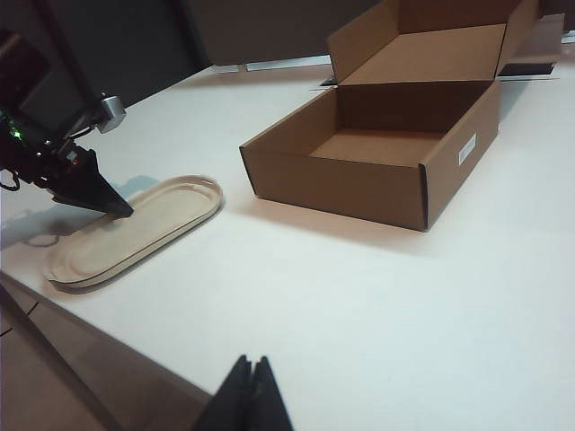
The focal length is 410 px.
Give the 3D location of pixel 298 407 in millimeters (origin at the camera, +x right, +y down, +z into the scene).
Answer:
(4, 113, 239)

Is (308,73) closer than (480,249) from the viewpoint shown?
No

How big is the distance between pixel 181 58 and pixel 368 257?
1.262 metres

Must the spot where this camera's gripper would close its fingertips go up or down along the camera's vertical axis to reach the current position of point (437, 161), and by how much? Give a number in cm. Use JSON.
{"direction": "up", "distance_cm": 7.8}

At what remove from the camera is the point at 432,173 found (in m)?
0.316

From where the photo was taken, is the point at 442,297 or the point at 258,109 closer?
the point at 442,297

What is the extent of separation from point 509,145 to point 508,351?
0.850ft

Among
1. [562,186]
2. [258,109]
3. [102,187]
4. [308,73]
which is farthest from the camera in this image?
[308,73]

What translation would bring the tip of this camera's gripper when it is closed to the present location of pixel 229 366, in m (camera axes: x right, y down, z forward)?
(-0.033, 0.065, 0.179)

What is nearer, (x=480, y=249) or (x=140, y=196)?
(x=480, y=249)

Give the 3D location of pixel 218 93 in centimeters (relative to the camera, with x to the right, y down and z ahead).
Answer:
(-16.0, -26.1, 88.5)

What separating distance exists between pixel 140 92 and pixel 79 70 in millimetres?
181

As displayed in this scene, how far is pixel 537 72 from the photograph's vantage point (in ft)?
1.828

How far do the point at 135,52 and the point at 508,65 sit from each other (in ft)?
3.585

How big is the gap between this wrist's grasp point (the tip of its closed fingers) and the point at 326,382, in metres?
0.168

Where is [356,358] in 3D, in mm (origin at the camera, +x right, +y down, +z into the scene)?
(40, 91, 256)

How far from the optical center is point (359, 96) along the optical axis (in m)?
0.509

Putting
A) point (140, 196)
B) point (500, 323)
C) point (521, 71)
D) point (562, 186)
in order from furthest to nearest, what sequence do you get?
point (521, 71)
point (140, 196)
point (562, 186)
point (500, 323)

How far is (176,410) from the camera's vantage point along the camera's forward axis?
106.0 cm

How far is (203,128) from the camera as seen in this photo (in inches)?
28.13

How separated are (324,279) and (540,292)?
146 millimetres

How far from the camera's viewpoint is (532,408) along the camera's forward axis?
207 millimetres

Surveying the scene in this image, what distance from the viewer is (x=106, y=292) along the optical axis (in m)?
0.381

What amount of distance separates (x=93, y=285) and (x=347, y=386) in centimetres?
27.2

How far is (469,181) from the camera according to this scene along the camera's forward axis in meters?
0.386

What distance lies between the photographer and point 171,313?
0.333m

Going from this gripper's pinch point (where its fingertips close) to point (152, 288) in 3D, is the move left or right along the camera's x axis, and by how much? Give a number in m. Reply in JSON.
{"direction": "left", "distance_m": 0.117}
